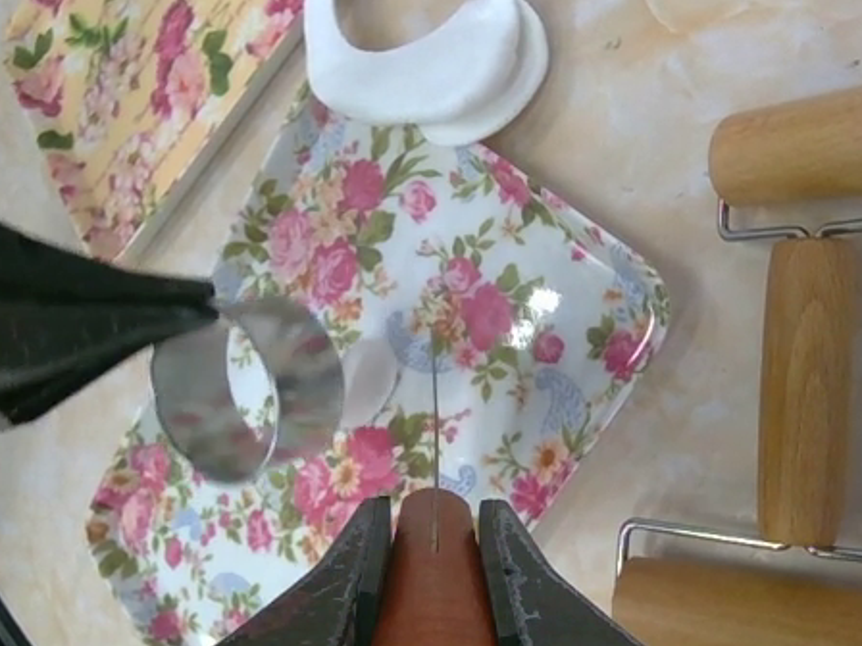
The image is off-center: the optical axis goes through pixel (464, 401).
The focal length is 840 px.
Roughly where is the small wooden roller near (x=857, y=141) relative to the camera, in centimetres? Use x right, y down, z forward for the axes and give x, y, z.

10.4, -6.9, 21.9

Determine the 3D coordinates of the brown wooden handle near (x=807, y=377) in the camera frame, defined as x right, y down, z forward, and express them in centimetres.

9.8, -0.7, 23.8

